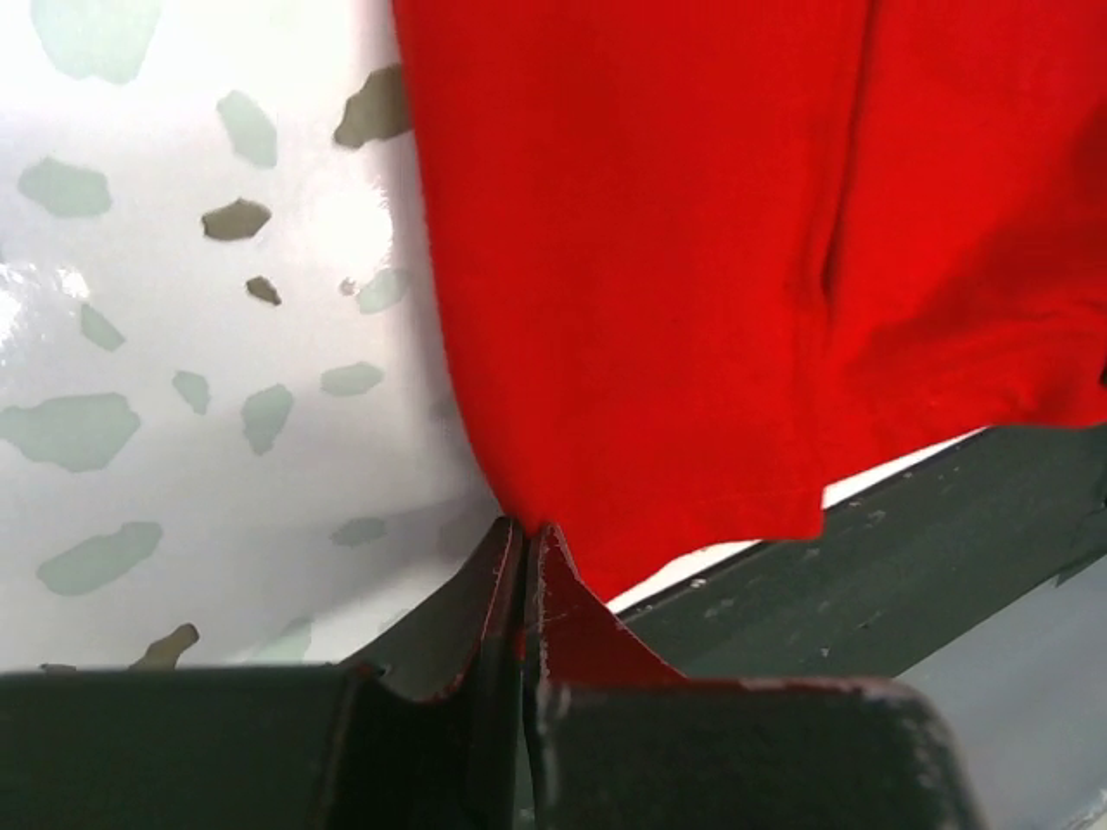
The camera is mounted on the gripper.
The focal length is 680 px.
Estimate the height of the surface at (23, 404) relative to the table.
It's 0.0 inches up.

